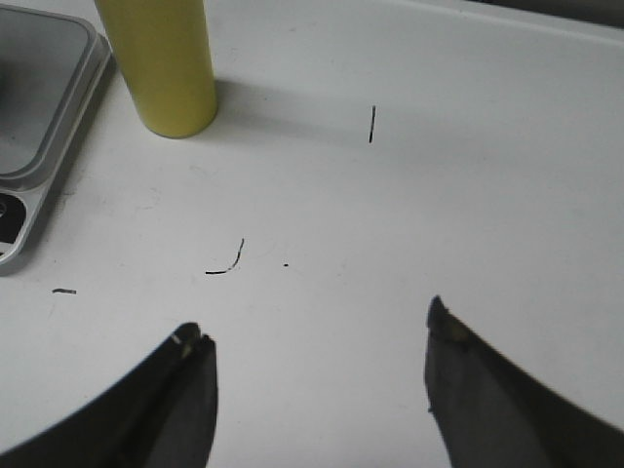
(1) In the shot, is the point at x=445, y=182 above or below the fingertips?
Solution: In the shot, the point at x=445, y=182 is above the fingertips.
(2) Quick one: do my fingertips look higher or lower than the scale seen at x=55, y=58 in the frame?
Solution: The fingertips are lower in the frame.
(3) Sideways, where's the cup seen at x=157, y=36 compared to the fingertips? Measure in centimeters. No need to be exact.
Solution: Approximately 9 cm left.
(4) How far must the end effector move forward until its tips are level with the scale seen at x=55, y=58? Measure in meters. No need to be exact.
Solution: Something like 0.28 m.
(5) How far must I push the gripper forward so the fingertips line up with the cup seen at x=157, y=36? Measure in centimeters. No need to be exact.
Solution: Roughly 21 cm.
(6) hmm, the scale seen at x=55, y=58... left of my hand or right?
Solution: From what I can see, left.
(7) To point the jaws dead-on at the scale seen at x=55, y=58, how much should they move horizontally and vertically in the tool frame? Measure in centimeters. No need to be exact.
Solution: Move the gripper 19 cm left and 6 cm up.
